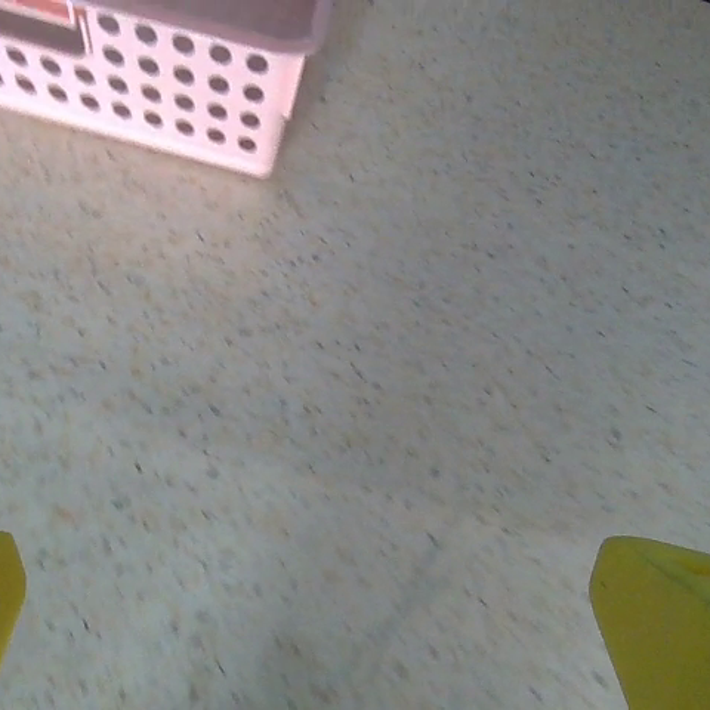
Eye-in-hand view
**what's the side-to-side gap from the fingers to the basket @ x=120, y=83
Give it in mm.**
Around 82 mm left.

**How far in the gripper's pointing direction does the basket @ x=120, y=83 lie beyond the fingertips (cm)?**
Approx. 20.6 cm.

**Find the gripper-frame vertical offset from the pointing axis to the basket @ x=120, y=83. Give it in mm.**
Shift 65 mm up.

